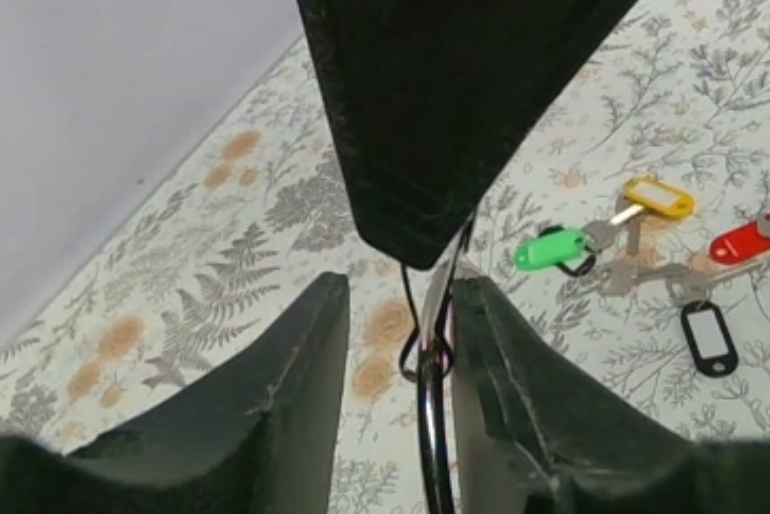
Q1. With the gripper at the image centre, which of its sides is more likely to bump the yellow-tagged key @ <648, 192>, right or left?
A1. right

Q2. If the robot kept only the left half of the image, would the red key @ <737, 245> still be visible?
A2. no

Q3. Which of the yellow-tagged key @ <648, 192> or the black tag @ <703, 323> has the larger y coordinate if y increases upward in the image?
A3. the yellow-tagged key

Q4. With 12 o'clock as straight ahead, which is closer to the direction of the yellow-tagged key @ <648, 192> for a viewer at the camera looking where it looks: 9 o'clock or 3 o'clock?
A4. 3 o'clock

